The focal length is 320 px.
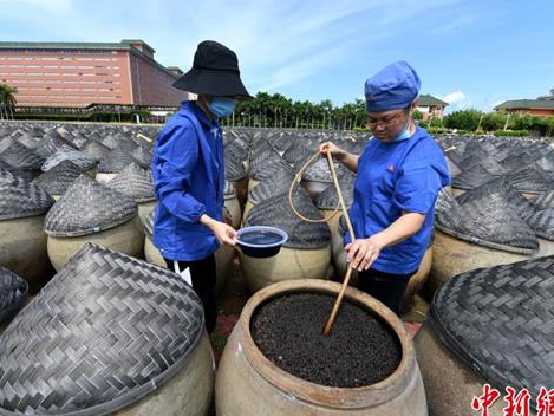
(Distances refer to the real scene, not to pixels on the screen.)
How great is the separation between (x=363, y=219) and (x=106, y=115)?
237 feet

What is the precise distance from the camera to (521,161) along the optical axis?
35.1 ft

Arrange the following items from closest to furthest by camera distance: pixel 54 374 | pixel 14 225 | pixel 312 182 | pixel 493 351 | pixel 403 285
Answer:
pixel 54 374 → pixel 493 351 → pixel 403 285 → pixel 14 225 → pixel 312 182

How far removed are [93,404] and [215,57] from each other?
2.19m

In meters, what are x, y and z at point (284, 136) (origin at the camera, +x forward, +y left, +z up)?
(20.02, -0.36, 4.41)

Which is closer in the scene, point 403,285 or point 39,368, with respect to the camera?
point 39,368

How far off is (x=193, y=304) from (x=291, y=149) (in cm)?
1037

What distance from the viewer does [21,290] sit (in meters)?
2.23

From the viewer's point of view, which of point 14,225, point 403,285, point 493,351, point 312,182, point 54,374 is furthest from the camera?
point 312,182

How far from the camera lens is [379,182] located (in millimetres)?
2204

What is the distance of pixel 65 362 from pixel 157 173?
4.20 ft

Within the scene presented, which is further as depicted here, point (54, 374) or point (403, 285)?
point (403, 285)

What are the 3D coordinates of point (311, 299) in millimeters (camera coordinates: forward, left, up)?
(2166, -223, -617)

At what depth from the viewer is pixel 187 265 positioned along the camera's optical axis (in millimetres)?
2605

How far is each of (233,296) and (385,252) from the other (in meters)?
2.71

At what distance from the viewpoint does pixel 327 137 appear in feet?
80.0

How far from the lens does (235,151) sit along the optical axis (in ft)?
34.4

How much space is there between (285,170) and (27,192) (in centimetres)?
378

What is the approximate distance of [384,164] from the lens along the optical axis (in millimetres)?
2185

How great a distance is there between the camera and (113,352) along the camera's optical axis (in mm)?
1632

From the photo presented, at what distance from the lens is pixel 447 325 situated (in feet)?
6.57

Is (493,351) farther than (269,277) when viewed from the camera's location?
No

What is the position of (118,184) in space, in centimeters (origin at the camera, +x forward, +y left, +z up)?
(502, 260, 38)
